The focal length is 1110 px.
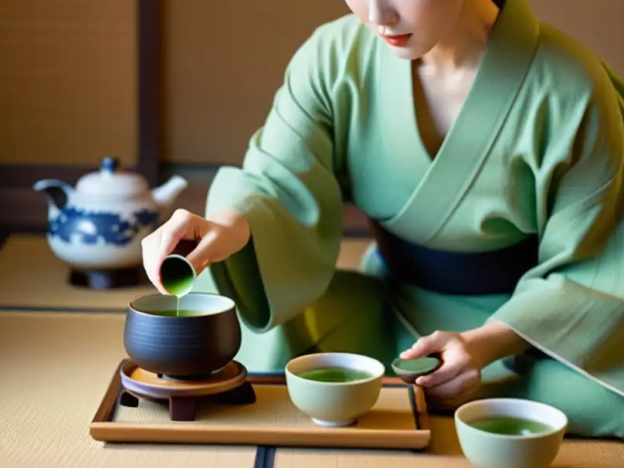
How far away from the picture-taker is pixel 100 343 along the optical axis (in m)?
2.72

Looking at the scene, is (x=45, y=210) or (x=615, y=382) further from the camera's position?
(x=45, y=210)

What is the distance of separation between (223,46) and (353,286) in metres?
1.89

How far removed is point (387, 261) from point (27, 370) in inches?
33.5

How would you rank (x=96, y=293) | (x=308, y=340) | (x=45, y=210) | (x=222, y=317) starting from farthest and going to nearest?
(x=45, y=210) > (x=96, y=293) > (x=308, y=340) > (x=222, y=317)

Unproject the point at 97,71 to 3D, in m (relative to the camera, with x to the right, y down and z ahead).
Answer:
(-0.81, -0.61, 4.18)

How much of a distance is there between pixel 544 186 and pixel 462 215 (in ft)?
0.59

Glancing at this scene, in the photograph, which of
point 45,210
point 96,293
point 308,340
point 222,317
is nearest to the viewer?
point 222,317

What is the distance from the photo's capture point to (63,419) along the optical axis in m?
2.09

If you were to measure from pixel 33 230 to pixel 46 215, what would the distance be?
91 mm

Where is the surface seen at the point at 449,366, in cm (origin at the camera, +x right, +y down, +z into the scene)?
(25, 24, 202)

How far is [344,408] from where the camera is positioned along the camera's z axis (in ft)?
6.10

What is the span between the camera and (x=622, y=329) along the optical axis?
7.10ft

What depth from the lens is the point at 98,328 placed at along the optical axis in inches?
113

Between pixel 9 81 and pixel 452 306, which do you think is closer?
pixel 452 306

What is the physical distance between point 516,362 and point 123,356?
92cm

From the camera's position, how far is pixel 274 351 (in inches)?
90.7

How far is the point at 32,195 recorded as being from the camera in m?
4.12

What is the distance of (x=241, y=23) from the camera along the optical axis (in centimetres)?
417

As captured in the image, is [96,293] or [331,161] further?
[96,293]

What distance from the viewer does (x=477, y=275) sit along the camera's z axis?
241cm

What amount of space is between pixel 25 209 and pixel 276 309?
2.14 meters

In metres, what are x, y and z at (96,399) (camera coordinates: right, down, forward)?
(-0.44, 0.33, 2.25)
